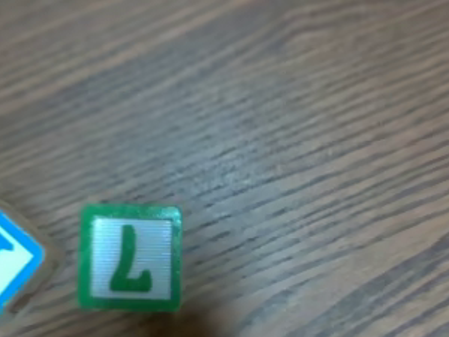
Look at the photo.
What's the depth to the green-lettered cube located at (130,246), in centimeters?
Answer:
13.7 centimeters
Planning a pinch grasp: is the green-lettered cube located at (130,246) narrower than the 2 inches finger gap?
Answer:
Yes
